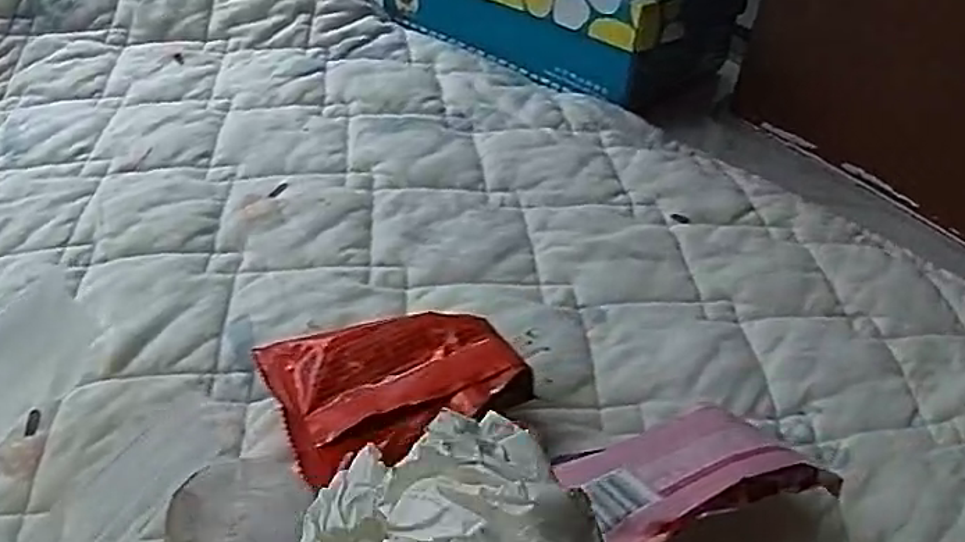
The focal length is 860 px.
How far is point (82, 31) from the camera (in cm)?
53.7
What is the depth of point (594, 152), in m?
0.479
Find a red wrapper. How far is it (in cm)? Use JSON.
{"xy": [377, 381], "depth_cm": 30.9}
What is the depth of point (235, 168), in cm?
45.0
